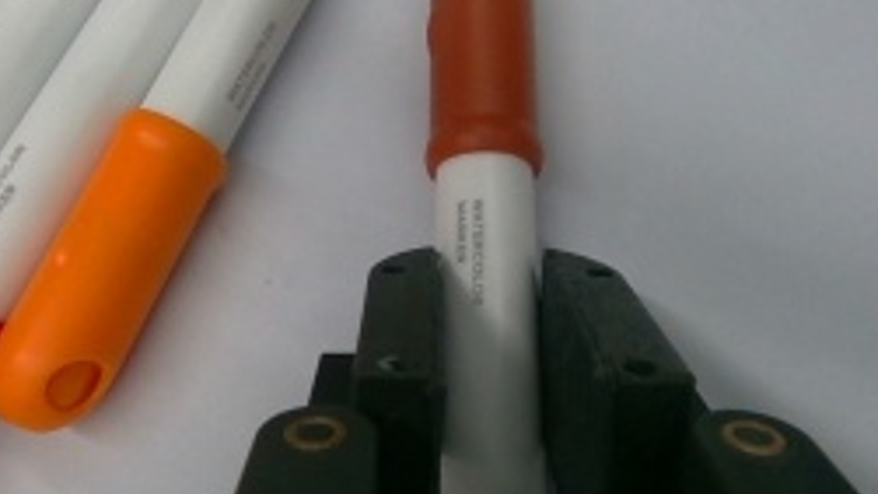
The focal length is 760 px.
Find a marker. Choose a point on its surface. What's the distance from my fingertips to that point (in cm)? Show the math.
Where the fingertips would meet: pixel (472, 300), depth ≈ 11.2 cm
Marker: pixel (99, 275), depth ≈ 10.7 cm
Forward = object depth − fingertip depth = 10.7 − 11.2 = -0.5 cm
Right of the fingertips ≈ -5.3 cm
Down from the fingertips ≈ -0.4 cm
Distance = √(forward² + right² + down²) = √((-0.5)² + (-5.3)² + (-0.4)²) = 5.3 cm
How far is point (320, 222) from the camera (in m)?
0.121
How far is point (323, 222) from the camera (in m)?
0.121
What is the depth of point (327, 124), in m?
0.127
